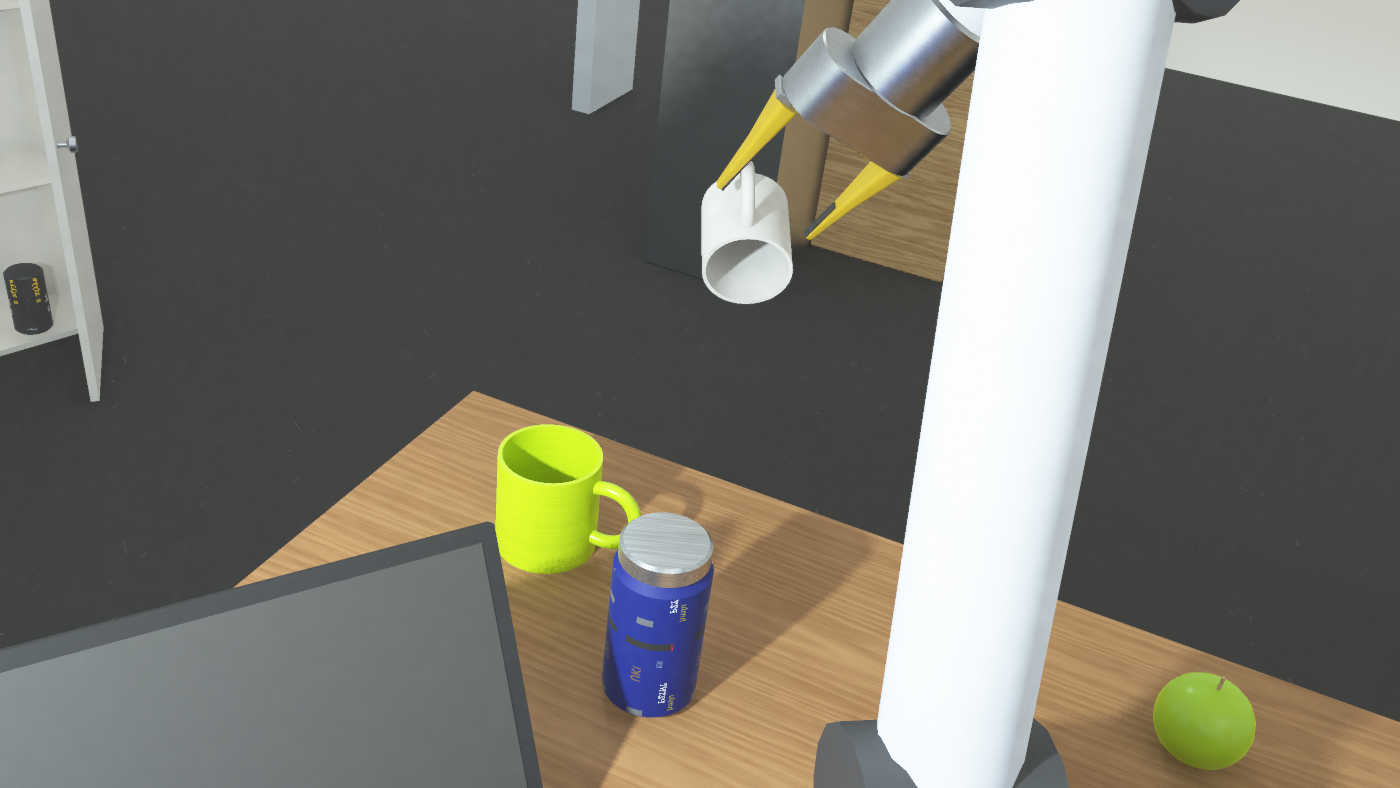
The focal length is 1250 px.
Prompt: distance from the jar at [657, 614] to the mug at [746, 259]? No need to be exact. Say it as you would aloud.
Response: thirty-seven centimetres

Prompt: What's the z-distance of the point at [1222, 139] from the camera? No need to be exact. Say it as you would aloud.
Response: four hundred fourteen centimetres

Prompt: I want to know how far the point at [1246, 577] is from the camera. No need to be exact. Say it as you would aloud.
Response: two hundred sixteen centimetres

